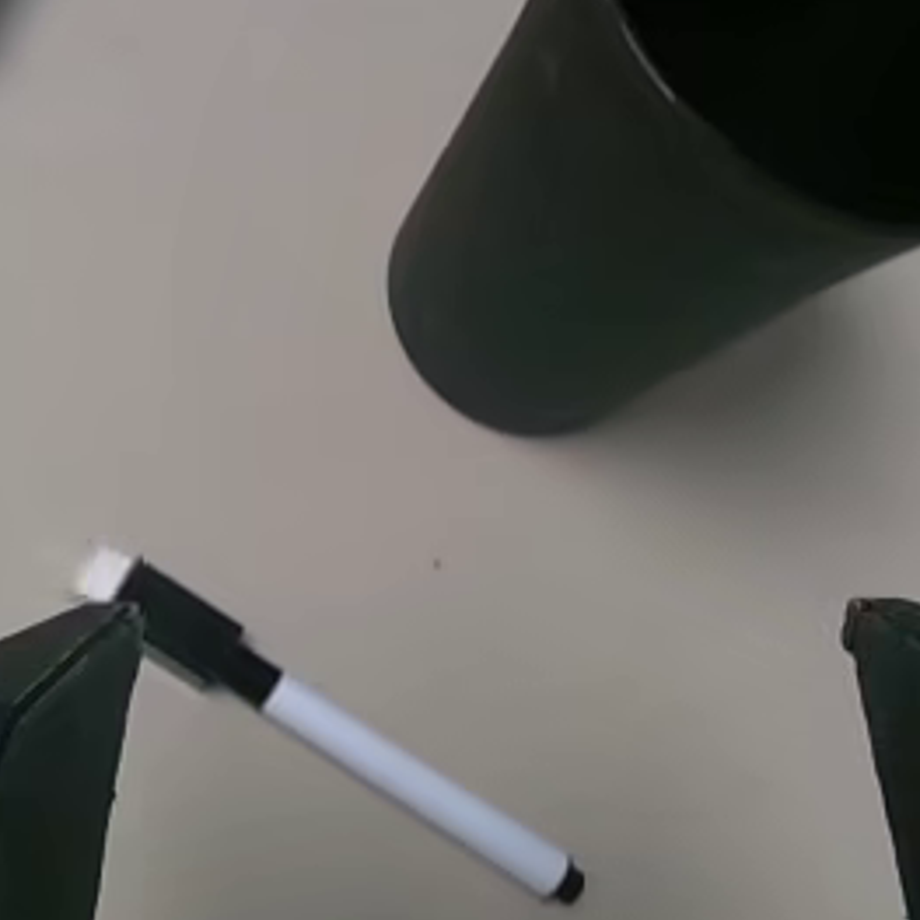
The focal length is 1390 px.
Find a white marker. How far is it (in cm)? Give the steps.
Location: (183, 627)
Endpoints: (86, 567), (578, 894)
Size in pixels = √((578 − 86)² + (894 − 567)²) = 591 px
Physical size ≈ 10.8 cm
Depth = focal length × physical size ÷ size in pixels = 1390 × 10.8 ÷ 591 = 25.4 cm
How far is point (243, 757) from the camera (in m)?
0.244
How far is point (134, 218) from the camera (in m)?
0.264
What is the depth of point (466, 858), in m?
0.252
